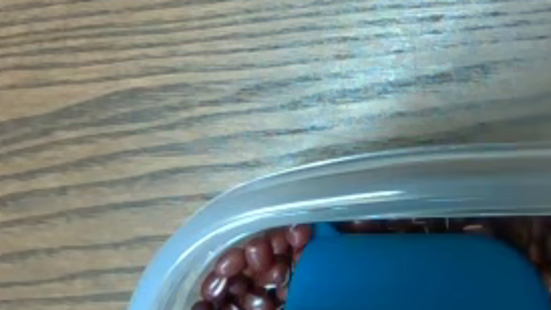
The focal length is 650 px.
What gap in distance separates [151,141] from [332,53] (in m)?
0.06

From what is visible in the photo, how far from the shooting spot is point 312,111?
0.640 feet

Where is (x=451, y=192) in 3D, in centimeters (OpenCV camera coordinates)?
(3.3, 0.7, 12.3)

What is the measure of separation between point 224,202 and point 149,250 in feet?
0.29

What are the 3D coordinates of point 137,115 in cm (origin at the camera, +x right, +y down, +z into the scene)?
(-4.4, -1.2, 20.8)

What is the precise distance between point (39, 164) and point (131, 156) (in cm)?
3.4

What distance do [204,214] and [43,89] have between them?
0.361 feet

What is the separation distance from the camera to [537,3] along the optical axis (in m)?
0.18

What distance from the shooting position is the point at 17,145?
0.719 feet

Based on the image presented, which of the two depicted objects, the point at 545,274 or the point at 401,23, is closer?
the point at 545,274

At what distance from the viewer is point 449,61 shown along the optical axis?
185 mm

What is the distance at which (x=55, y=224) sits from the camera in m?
0.22

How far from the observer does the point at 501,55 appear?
182 mm

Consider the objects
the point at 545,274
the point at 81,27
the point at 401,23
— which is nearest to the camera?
the point at 545,274

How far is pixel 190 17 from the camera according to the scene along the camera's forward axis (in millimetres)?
202

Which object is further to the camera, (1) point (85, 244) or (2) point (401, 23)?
(1) point (85, 244)

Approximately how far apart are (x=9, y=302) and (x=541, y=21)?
192mm

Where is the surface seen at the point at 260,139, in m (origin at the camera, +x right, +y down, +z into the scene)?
(-0.005, -0.005, 0.199)

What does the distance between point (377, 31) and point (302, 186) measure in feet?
0.26

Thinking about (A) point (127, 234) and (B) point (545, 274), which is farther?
(A) point (127, 234)

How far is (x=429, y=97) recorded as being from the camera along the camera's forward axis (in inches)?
7.37

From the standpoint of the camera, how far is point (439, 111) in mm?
187

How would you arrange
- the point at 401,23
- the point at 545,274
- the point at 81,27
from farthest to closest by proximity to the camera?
the point at 81,27
the point at 401,23
the point at 545,274
